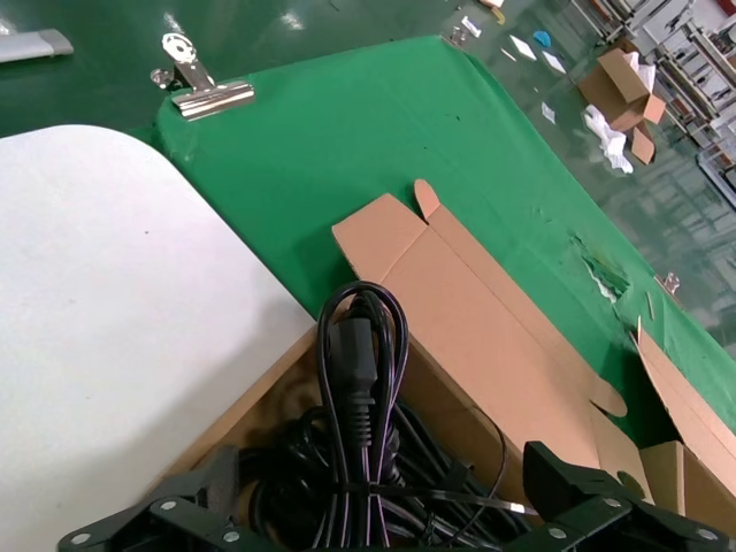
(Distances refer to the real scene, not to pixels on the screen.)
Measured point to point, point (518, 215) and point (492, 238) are 8.3 cm apart.
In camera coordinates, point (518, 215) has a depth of 55.3 cm.
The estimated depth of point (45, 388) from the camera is 21.0 cm.
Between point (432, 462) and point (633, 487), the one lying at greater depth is point (633, 487).
